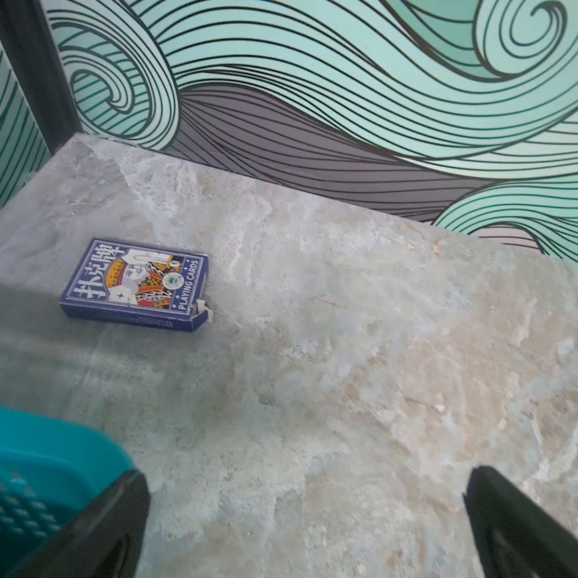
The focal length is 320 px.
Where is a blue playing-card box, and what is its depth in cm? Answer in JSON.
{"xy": [132, 283], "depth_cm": 23.9}
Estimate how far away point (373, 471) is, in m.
0.220
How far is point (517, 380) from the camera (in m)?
0.282
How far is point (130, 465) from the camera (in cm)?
11.8
